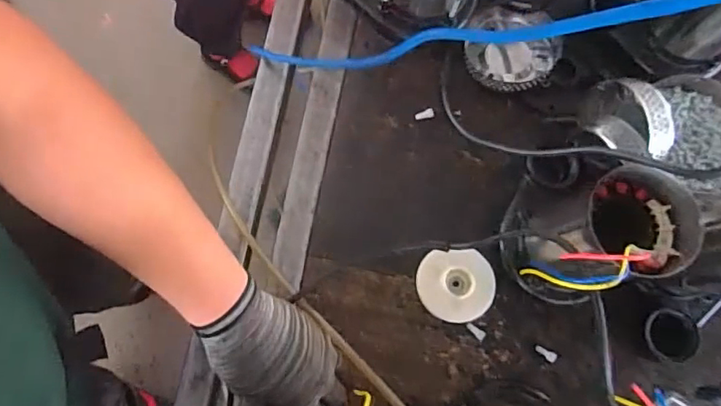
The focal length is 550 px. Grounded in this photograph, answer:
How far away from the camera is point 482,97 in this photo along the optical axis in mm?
649

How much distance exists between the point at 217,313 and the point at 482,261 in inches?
11.51

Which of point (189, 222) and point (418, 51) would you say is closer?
point (189, 222)

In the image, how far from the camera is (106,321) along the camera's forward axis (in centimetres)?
121.1

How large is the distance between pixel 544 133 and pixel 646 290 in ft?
0.65

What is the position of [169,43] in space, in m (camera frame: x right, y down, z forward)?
(-0.553, -0.462, 1.548)

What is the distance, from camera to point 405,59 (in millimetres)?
651

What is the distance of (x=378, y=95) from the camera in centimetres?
64.6

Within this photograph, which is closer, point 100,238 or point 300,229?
point 100,238

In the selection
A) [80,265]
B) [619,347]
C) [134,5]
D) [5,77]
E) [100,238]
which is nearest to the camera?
[5,77]

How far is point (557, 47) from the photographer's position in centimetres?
65.3

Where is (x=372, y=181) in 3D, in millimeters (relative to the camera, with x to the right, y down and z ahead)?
(13, -25, 628)

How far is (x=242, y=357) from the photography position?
466 mm

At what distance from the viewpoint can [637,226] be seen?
532mm

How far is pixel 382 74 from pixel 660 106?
0.943ft

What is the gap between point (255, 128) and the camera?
62.4 cm

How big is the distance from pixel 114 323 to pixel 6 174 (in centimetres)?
98.6

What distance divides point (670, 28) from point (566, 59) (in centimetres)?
11.4

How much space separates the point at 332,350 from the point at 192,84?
1271 mm

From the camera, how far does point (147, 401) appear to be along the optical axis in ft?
4.04

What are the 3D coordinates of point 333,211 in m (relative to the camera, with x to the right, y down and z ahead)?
(-0.031, 0.010, 0.614)

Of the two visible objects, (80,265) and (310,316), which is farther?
(80,265)

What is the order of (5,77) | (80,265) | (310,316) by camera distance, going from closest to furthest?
(5,77) < (310,316) < (80,265)
